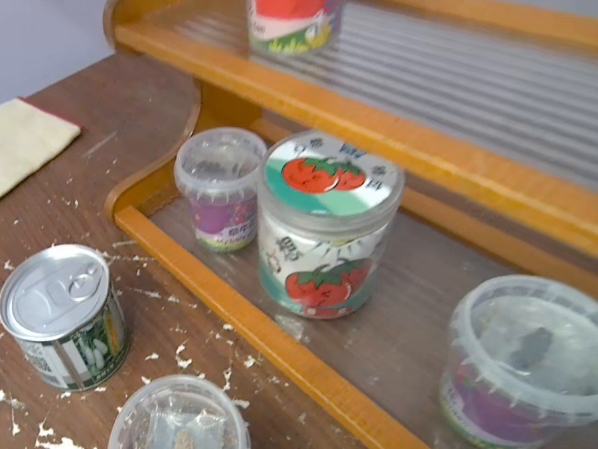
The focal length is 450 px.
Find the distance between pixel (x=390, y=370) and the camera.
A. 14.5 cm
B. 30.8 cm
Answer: B
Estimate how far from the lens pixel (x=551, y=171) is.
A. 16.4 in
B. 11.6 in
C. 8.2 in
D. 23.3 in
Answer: C
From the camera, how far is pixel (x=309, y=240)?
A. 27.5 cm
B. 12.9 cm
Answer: A
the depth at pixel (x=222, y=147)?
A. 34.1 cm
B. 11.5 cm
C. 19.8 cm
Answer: A
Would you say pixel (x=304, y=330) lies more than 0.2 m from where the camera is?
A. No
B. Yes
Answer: B
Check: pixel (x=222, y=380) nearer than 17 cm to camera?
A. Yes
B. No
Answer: B
